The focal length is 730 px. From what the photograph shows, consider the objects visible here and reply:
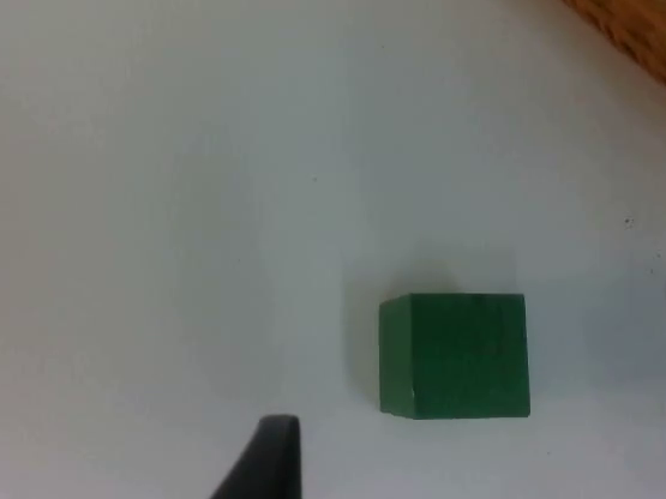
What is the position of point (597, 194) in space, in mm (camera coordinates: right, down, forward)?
(130, -27, 368)

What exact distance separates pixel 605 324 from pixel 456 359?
0.11 meters

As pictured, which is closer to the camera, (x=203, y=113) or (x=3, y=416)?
(x=3, y=416)

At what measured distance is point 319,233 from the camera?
0.34 meters

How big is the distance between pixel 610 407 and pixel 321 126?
0.19 meters

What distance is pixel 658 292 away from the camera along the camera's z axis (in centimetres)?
36.5

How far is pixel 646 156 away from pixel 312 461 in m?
0.22

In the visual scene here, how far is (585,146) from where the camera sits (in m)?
0.37

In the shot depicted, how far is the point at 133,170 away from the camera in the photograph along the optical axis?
1.071 ft

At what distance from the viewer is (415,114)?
0.36 metres

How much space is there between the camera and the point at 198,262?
1.066 feet

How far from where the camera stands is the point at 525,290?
35.2cm

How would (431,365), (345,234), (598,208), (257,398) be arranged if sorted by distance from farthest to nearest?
(598,208) > (345,234) > (257,398) > (431,365)

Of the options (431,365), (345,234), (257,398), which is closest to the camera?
(431,365)

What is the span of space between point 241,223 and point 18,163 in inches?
3.87

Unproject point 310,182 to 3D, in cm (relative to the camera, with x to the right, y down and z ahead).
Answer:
(-1.1, -3.1, 34.1)

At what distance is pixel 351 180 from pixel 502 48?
0.10 meters

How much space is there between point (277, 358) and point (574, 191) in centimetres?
16.7

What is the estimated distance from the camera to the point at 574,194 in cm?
36.6

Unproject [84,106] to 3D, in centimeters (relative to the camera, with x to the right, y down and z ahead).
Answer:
(-11.0, -6.3, 32.7)

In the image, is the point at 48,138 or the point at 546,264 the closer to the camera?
the point at 48,138

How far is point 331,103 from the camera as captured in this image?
0.35 meters
